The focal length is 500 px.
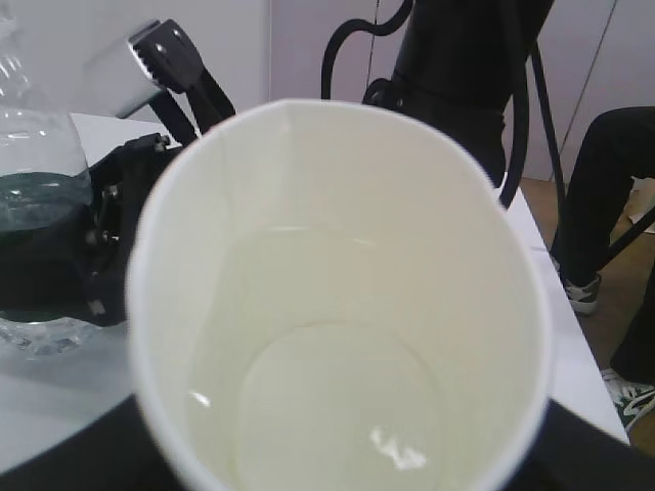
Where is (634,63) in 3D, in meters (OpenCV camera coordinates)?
(0.997, -0.537, 1.652)

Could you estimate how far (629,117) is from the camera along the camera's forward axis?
108.1 centimetres

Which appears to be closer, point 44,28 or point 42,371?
point 42,371

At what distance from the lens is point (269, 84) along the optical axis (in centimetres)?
161.1

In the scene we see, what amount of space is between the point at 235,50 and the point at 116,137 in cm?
83.9

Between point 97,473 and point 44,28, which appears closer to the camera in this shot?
point 97,473

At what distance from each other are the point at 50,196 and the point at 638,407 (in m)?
1.265

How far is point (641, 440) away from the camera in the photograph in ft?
3.445

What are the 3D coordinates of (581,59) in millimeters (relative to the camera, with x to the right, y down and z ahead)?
(827, -551, 1653)

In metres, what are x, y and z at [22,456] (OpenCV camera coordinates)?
(-0.136, 0.102, 0.226)

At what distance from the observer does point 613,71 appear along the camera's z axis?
5.472 feet

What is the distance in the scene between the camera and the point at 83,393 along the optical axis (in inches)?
10.11

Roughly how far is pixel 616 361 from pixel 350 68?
44.34 inches

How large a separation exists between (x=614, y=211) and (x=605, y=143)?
0.599 feet

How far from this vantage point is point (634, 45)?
161.9cm

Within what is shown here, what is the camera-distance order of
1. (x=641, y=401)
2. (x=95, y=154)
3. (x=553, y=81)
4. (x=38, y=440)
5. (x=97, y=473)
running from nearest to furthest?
(x=97, y=473), (x=38, y=440), (x=95, y=154), (x=641, y=401), (x=553, y=81)

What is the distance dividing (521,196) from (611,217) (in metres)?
0.914

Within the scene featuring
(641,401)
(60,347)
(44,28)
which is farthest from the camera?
(641,401)

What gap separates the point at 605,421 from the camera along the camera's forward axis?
0.884 feet

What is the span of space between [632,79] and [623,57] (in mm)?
87

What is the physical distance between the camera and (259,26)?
4.373ft

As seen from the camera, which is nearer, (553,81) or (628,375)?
(628,375)

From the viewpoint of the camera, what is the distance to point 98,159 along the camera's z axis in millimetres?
463
